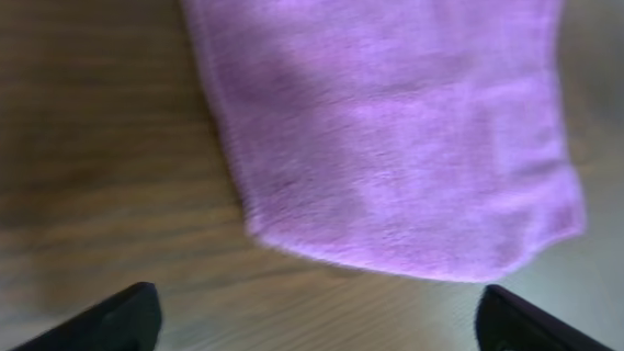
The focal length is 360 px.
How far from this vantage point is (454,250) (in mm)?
228

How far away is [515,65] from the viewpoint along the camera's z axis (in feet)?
0.93

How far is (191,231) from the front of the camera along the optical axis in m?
0.15

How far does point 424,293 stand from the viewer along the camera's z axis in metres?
0.22

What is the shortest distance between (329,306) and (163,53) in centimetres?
14.6

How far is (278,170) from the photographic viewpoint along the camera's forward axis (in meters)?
0.18

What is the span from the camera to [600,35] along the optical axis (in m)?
0.38

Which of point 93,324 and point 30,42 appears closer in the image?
point 93,324

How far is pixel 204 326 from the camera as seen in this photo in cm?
15.5

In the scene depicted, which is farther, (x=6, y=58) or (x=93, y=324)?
(x=6, y=58)

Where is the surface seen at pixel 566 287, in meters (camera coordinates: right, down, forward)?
(0.230, 0.102, 0.317)

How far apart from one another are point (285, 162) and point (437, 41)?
141mm

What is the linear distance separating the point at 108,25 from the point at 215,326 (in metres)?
0.13

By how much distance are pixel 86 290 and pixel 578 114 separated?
0.42 meters

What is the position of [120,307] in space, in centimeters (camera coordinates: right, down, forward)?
(-4.2, 2.9, 7.8)

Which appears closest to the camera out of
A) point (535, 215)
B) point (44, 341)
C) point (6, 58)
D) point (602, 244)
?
point (44, 341)

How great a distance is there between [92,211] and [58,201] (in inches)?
0.45

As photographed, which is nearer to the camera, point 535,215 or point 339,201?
point 339,201

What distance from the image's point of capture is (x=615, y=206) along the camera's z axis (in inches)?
15.01

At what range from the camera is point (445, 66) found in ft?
0.79

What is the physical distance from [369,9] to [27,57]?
0.17m

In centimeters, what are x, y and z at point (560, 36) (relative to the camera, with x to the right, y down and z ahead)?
(23.8, -13.2, 33.5)

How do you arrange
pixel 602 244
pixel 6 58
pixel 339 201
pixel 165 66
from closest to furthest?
1. pixel 6 58
2. pixel 165 66
3. pixel 339 201
4. pixel 602 244
